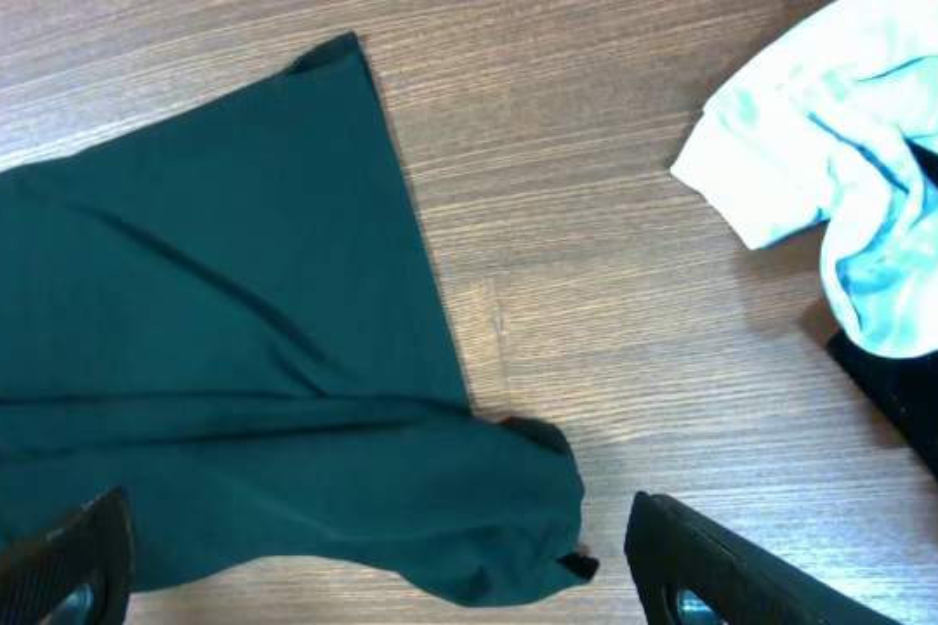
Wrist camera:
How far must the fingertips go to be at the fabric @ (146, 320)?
30.1 centimetres
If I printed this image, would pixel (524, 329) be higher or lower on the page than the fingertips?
higher
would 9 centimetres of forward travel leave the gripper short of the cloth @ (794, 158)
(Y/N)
Y
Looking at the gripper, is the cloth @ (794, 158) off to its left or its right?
right
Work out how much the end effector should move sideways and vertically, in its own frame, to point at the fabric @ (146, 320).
left: 15.6 centimetres, down: 8.0 centimetres
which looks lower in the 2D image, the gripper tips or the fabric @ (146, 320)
the gripper tips
